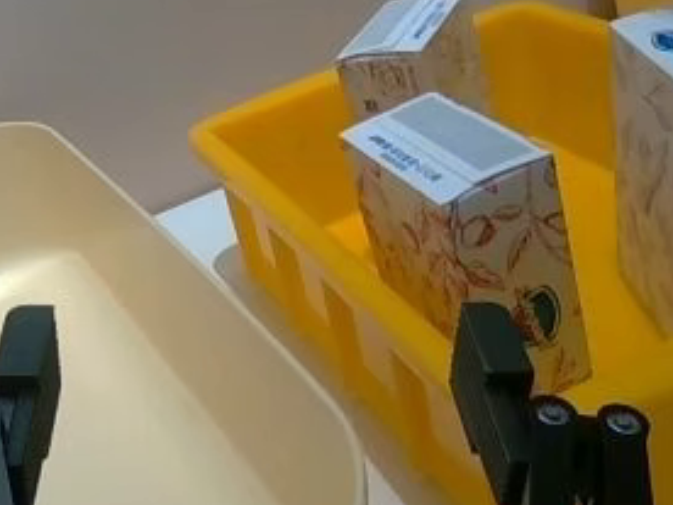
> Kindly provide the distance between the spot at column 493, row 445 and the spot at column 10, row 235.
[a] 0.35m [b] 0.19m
a
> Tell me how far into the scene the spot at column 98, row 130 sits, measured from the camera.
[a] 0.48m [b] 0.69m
a
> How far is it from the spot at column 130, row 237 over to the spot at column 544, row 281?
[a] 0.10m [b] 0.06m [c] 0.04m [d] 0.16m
d
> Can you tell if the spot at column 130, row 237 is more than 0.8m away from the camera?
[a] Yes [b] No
b
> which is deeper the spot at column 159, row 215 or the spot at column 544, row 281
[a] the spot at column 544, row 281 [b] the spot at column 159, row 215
b
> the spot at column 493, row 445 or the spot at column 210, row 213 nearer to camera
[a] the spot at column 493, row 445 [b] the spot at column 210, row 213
a
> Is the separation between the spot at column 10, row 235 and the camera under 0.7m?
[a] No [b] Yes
b
